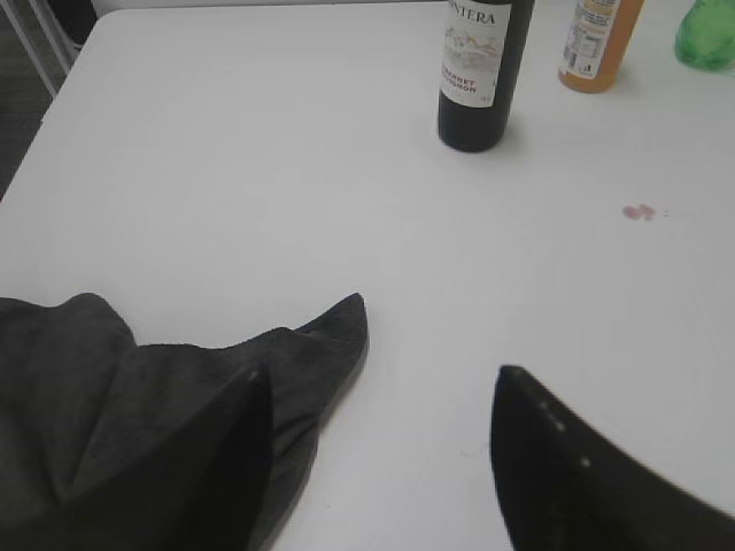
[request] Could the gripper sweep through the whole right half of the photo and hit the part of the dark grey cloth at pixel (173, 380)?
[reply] No.
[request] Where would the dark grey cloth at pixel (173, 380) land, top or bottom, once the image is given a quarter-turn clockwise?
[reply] Top.
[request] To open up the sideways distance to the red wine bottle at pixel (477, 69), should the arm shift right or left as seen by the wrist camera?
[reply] Left.
